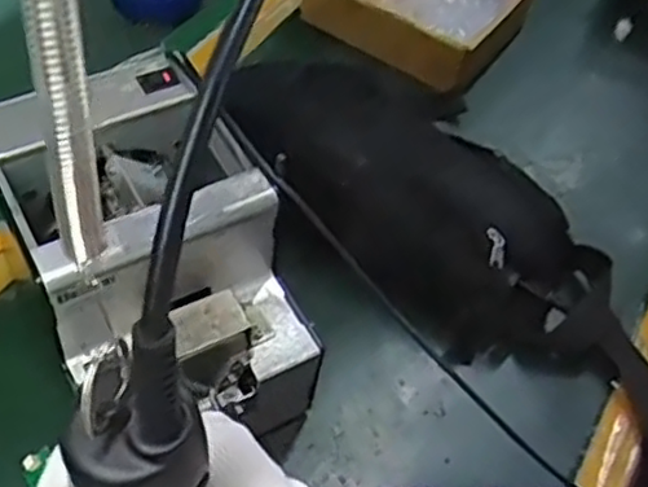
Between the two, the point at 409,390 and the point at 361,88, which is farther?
the point at 361,88

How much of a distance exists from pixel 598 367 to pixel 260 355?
0.723 feet

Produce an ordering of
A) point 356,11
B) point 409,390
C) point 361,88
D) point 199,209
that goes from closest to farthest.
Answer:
point 199,209, point 409,390, point 361,88, point 356,11

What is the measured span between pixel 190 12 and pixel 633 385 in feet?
1.395

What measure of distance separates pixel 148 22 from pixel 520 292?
36.1cm

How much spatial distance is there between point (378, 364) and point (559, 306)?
4.67 inches

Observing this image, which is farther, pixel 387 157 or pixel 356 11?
pixel 356 11

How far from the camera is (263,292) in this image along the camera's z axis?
1.451ft

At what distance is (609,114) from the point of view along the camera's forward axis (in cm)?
61.6

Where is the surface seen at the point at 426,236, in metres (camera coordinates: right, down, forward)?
(0.061, -0.004, 0.501)

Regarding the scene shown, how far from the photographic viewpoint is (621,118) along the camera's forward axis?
606 mm

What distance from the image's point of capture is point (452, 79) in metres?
0.618

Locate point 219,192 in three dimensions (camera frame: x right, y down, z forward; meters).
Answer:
(-0.051, -0.025, 0.395)

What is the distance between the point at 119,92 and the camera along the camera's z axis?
1.383 feet

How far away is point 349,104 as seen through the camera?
53.8cm

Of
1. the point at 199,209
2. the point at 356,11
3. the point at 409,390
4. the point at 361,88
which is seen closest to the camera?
the point at 199,209

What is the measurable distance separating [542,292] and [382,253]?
101 millimetres

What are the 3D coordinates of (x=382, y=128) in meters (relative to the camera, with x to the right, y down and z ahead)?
(0.037, -0.074, 0.532)

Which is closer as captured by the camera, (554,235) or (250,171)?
(250,171)

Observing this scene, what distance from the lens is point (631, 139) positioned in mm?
602

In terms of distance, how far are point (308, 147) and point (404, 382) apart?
159 millimetres

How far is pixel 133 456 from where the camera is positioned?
0.210 metres

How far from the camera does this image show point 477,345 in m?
0.520
